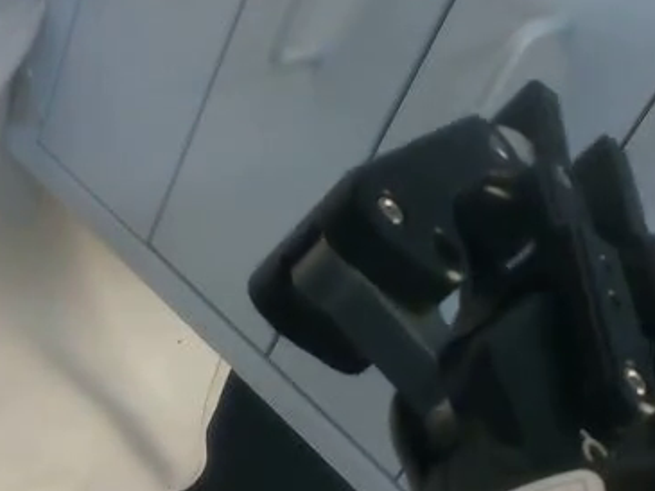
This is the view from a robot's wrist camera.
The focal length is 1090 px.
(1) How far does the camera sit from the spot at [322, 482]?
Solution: 135.3 cm.
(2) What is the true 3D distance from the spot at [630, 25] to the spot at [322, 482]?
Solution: 109.6 cm.
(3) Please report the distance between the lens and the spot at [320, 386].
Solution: 45.0 cm.
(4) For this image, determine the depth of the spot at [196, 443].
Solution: 95.5 cm.
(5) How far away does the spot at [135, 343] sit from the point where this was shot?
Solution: 74.3 cm.
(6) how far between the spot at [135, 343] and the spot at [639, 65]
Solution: 48.9 cm.
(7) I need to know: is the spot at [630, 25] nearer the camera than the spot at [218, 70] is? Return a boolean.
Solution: True
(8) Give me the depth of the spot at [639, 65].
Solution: 32.4 cm.
